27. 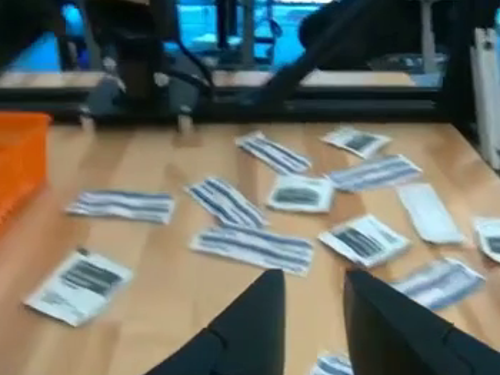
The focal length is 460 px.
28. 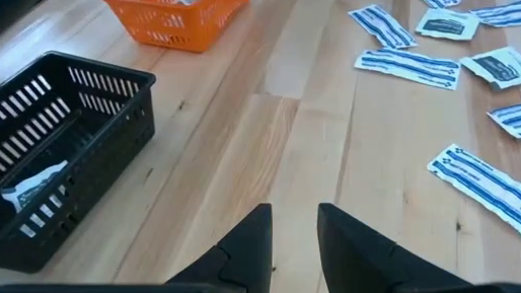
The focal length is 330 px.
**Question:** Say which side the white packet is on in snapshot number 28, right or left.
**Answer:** Right.

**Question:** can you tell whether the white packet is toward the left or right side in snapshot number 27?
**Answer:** Left.

